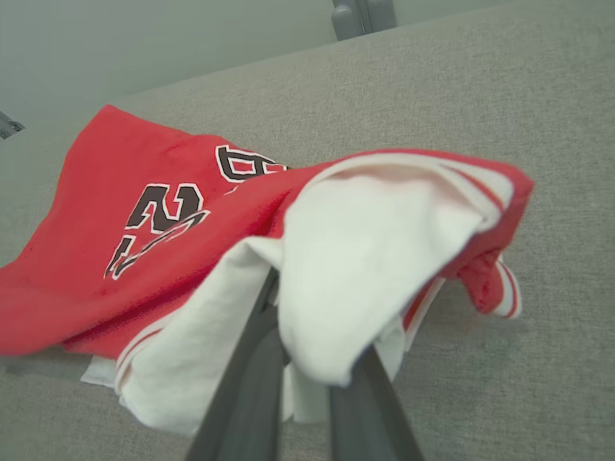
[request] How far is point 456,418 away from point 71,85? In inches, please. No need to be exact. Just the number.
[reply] 40
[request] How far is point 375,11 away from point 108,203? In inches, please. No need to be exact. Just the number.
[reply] 22
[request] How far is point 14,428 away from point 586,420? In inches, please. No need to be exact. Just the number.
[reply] 14
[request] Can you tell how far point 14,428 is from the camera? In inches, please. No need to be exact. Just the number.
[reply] 9
